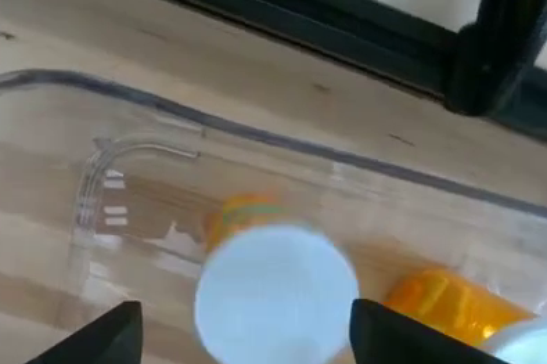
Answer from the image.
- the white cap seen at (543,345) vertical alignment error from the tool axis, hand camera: 0.7 in down
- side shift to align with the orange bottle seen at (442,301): 3.2 in to the right
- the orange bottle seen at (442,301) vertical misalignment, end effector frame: 1.2 in down
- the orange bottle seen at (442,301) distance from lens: 7.0 in
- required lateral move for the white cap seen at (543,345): right
